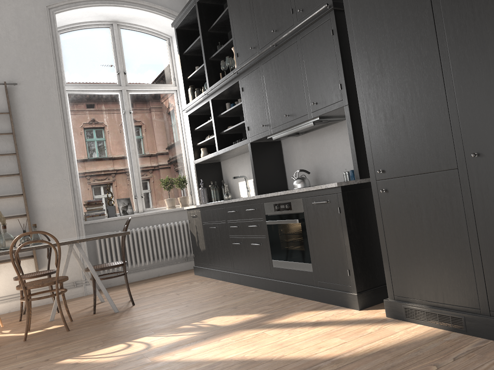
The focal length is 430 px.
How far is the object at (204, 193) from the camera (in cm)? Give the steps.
Endpoints: (201, 179), (205, 204)
Physical span ≈ 34.9 cm
Span in pixels = √((205 - 201)² + (204 - 179)²) = 25 px
Distance from the camera = focal length · physical span / span in pixels = 430 · 34.9 / 25 = 600.3 cm
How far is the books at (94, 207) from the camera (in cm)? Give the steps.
Endpoints: (85, 207), (103, 206)
Physical span ≈ 25.2 cm
Span in pixels = √((103 - 85)² + (207 - 206)²) = 18 px
Distance from the camera = focal length · physical span / span in pixels = 430 · 25.2 / 18 = 602.0 cm
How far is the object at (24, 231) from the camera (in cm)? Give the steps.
Endpoints: (18, 219), (19, 245)
Physical span ≈ 26.3 cm
Span in pixels = √((19 - 18)² + (245 - 219)²) = 26 px
Distance from the camera = focal length · physical span / span in pixels = 430 · 26.3 / 26 = 435.0 cm
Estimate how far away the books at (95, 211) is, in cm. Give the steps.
Endpoints: (85, 213), (105, 212)
Physical span ≈ 27.5 cm
Span in pixels = √((105 - 85)² + (213 - 212)²) = 20 px
Distance from the camera = focal length · physical span / span in pixels = 430 · 27.5 / 20 = 591.2 cm
